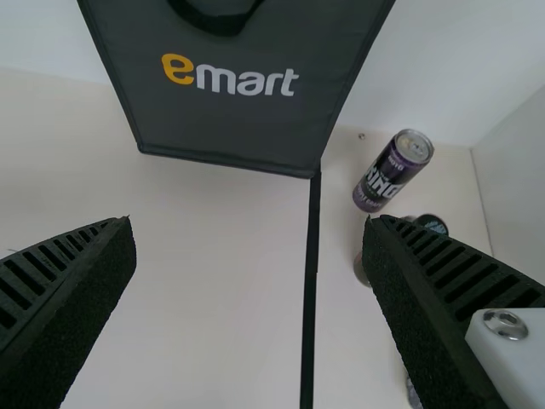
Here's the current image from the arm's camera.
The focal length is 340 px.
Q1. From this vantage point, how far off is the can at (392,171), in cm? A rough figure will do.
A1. 45 cm

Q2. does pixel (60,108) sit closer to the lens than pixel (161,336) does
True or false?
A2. false

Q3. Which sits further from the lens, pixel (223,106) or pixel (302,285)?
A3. pixel (302,285)

